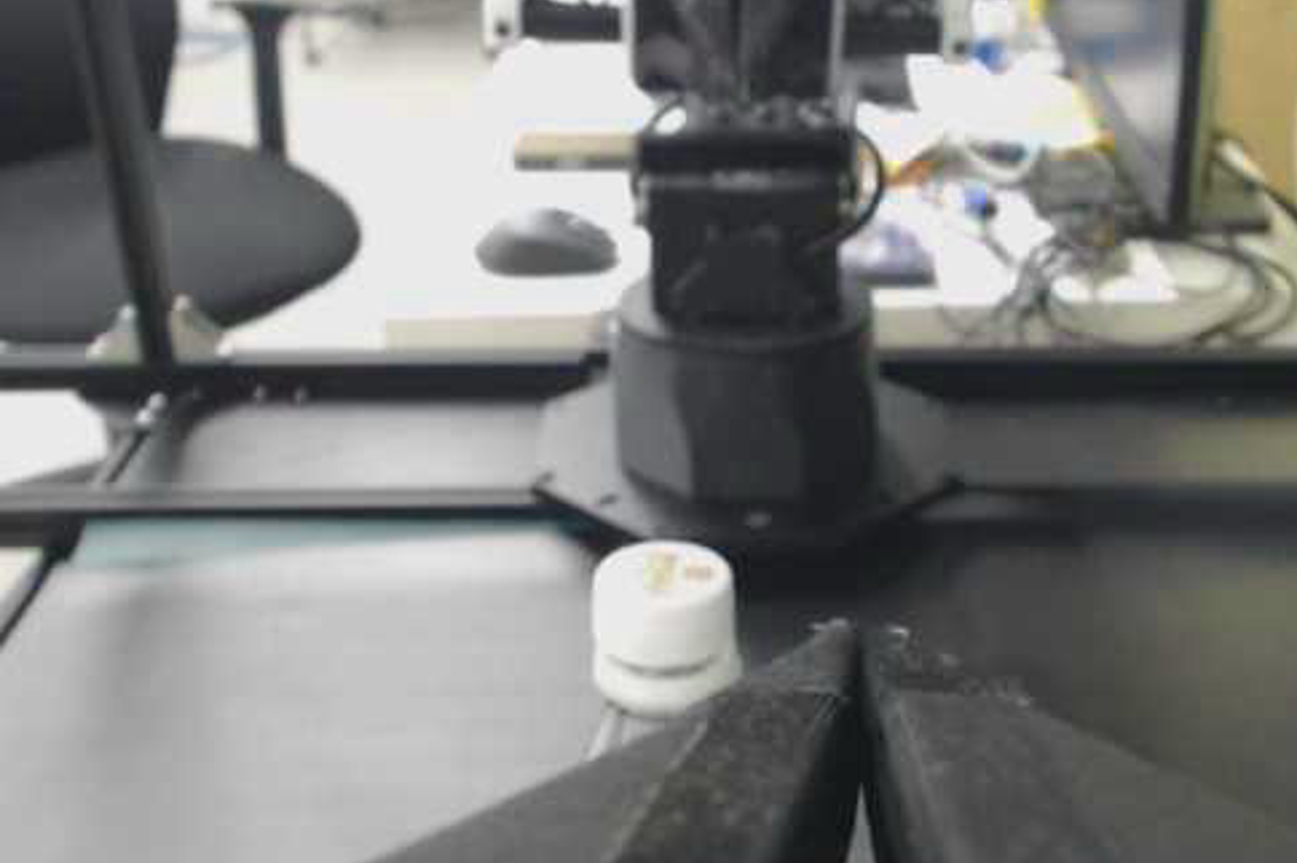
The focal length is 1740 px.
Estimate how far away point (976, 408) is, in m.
0.98
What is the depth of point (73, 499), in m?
0.85
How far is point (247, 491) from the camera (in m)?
0.86
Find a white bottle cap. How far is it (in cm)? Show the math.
Position in the image: (663, 615)
Edge pixels: (593, 633), (735, 625)
Size in the image = √((735 − 593)² + (633 − 625)²) = 142 px
True size ≈ 3.3 cm
Distance = focal length × true size / size in the image = 1740 × 3.3 / 142 = 40.4 cm
